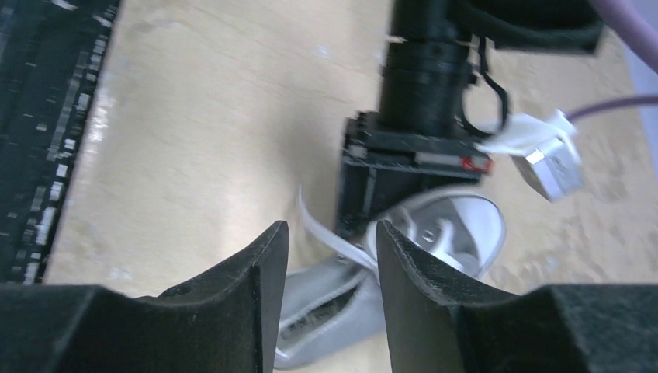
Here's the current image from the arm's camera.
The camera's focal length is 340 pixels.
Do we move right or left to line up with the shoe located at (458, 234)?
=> right
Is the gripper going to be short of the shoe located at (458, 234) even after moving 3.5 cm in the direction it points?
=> yes
